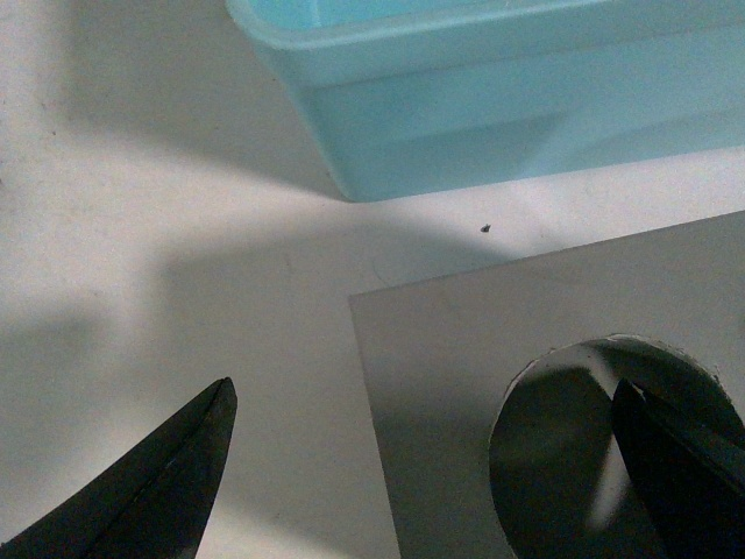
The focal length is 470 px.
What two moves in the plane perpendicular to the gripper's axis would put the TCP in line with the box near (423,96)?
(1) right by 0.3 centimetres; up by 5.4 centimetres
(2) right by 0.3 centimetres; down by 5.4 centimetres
(1) right by 0.3 centimetres; up by 5.4 centimetres
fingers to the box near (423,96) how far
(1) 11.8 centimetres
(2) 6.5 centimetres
(2) 6.5 centimetres
